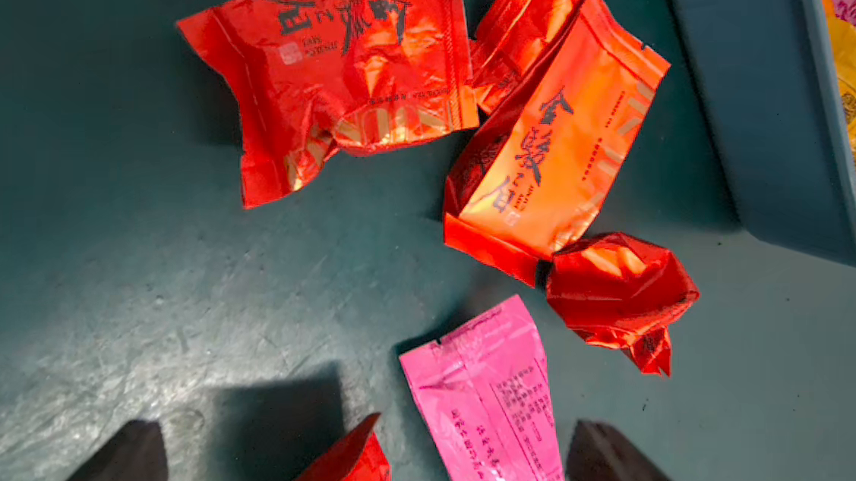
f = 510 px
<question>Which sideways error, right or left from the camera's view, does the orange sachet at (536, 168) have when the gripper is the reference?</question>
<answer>right</answer>
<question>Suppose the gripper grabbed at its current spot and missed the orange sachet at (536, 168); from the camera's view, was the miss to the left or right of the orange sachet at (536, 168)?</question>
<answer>left</answer>
